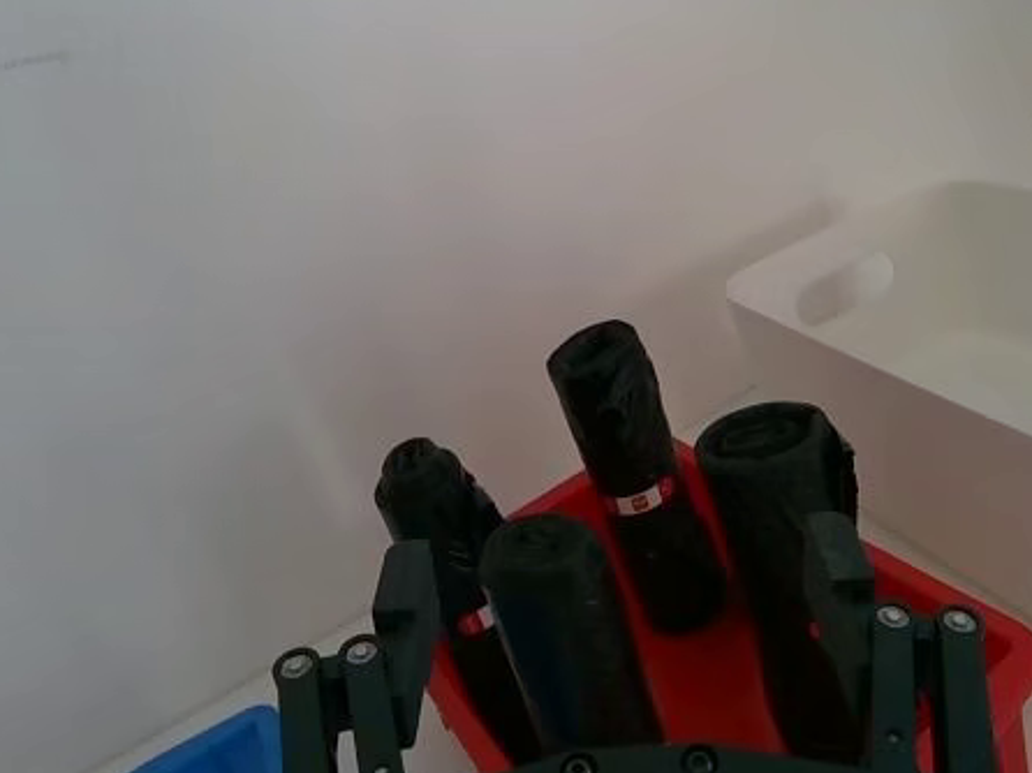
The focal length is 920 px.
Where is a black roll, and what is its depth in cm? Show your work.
Position in the image: (602, 373)
Edge pixels: (600, 493), (677, 463)
Span in pixels = √((677 − 600)² + (493 − 463)²) = 83 px
Physical span ≈ 3.9 cm
Distance from the camera = focal length × physical span ÷ span in pixels = 920 × 3.9 ÷ 83 = 43.2 cm
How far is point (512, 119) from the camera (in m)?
0.540
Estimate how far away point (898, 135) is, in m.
0.691
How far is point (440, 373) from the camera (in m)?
0.548
